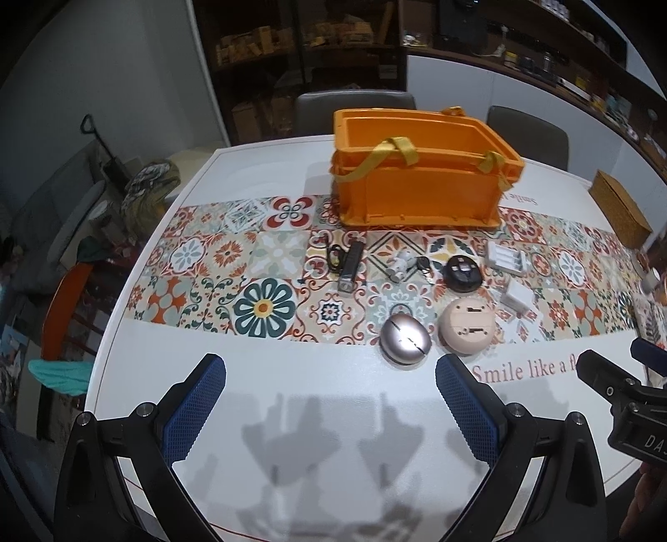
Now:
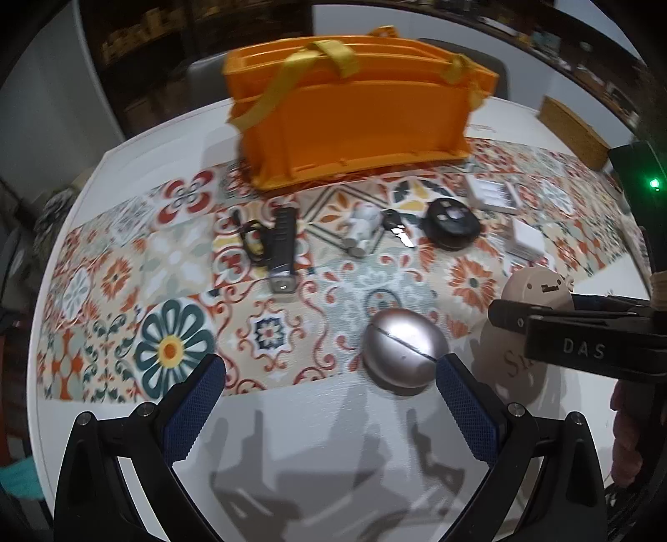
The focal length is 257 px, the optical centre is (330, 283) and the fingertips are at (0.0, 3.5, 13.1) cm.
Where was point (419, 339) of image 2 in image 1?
[417, 338]
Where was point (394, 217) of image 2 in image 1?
[425, 262]
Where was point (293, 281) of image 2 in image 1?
[352, 286]
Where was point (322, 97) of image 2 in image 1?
[393, 175]
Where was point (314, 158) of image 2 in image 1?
[383, 210]
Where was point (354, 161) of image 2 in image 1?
[410, 217]
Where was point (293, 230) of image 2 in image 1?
[359, 256]
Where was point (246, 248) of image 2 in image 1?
[328, 260]
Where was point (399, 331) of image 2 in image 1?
[406, 330]
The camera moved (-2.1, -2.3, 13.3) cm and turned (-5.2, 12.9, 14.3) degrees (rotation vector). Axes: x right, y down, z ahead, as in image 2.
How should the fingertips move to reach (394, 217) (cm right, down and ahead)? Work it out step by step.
Match in image 1: (425, 262)
Lens distortion: too large to triangulate
Estimated depth ≈ 23.7 cm
Right of the camera ≈ 6.2 cm
Down from the camera ≈ -6.4 cm
Offset = (right, down, depth) - fingertips = (6.2, -6.4, 23.7) - (0.0, 3.5, 13.1) = (6.2, -9.9, 10.6) cm
Between the fingers? no
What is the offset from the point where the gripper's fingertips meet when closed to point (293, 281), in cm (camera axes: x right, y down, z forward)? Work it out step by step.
Match in image 1: (352, 286)
Lens distortion: small
With the camera's turn undone = (352, 286) rotated by (5.2, -12.9, -14.3) degrees = (292, 264)
Disparity in y = 264 - 281 = -17 px
Pixels from centre = 264 - 283 = -19 px
Depth = (focal length × move down - pixels from centre × move ahead) / disparity = (257 × (-2.3) - (-19) × 13.3) / (-17) = (-591.1 - (-252.7)) / (-17) = -338.4 / (-17) = 19.9 cm
Right of the camera = (x - centre x) × depth / focal length = (293 - 330) × 19.9 / 257 = -2.9 cm
Down from the camera = (y - centre y) × depth / focal length = (281 - 283) × 19.9 / 257 = -0.2 cm
Offset = (right, down, depth) - fingertips = (-2.9, -0.2, 19.9) - (0.0, 3.5, 13.1) = (-2.9, -3.7, 6.8) cm
Between the fingers? no
